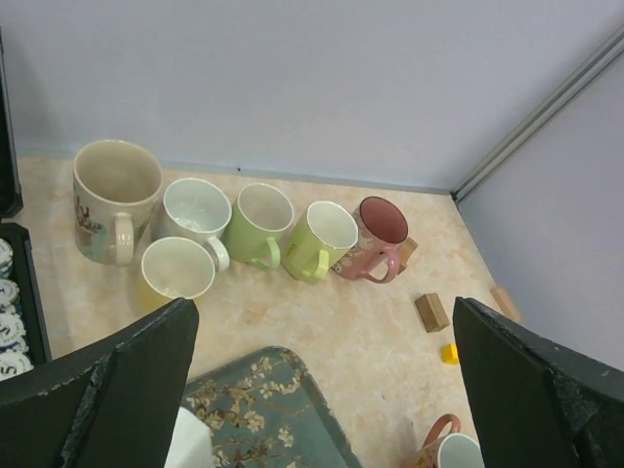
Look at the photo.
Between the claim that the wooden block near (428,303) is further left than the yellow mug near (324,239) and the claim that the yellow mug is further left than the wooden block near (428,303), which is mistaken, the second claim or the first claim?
the first claim
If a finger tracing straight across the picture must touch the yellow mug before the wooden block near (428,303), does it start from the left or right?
left
